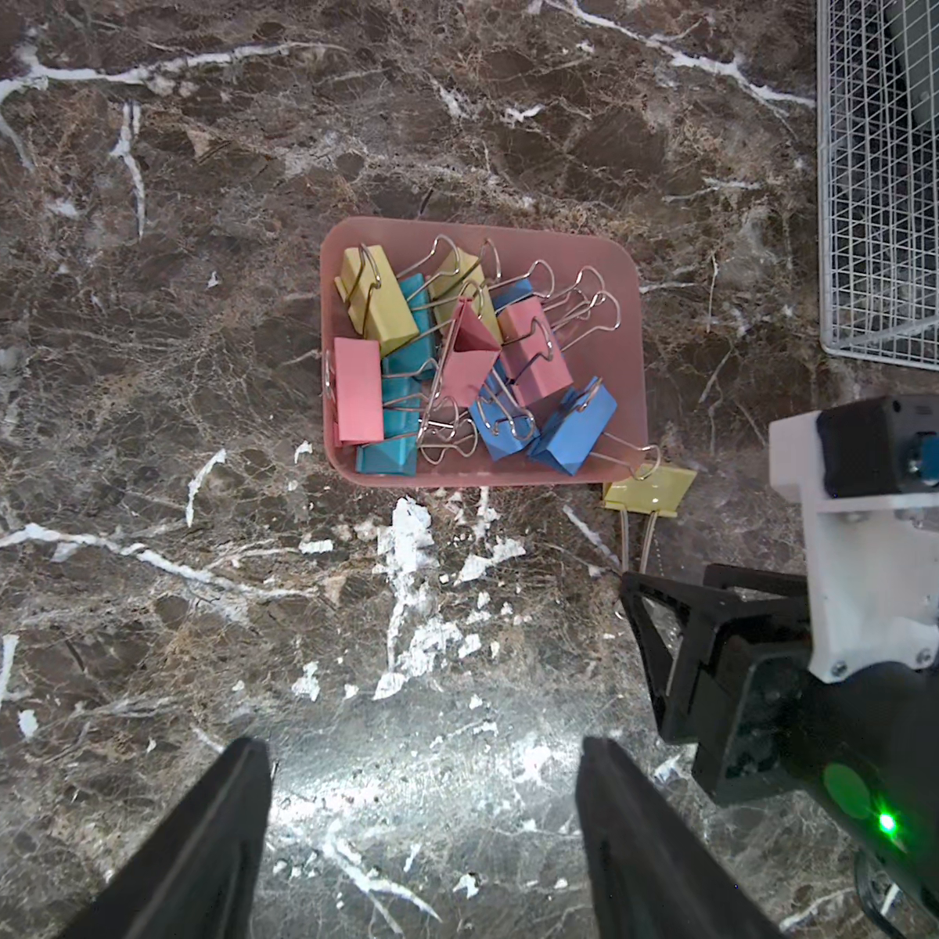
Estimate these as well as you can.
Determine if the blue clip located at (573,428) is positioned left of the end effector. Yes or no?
No
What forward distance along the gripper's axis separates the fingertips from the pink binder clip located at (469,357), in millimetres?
Roughly 213 millimetres ahead of the tips.
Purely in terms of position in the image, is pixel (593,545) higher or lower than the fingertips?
Pixel (593,545) is higher in the image.
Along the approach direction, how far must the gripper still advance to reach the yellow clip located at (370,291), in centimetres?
Close to 22.5 centimetres.
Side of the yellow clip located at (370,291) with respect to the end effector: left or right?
From what I can see, left.
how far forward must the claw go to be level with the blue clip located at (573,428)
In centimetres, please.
The blue clip located at (573,428) is 21.3 centimetres ahead.
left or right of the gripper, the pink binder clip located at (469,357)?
Right.
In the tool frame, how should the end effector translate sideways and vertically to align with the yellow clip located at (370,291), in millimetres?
Aligning the claw with the yellow clip located at (370,291) in the end effector's frame takes 28 millimetres left and 40 millimetres up.
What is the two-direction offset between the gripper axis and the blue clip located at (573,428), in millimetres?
Aligning the claw with the blue clip located at (573,428) in the gripper frame takes 85 millimetres right and 28 millimetres down.
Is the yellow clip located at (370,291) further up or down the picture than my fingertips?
The yellow clip located at (370,291) is further up in the picture.
